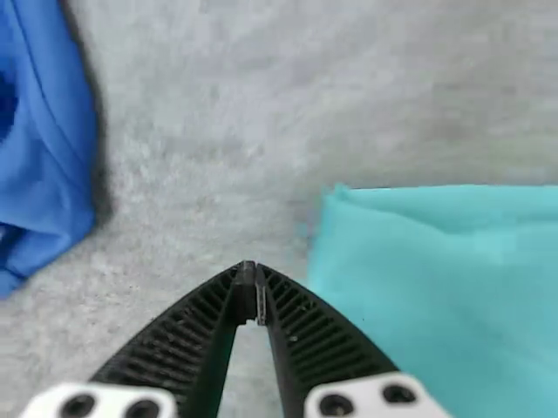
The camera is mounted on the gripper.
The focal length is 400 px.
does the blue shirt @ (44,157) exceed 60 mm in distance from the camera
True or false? true
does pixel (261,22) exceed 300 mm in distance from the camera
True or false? false
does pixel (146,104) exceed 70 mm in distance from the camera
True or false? true
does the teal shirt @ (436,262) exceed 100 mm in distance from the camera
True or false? true
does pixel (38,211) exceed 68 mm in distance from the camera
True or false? true
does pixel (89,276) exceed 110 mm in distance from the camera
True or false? true
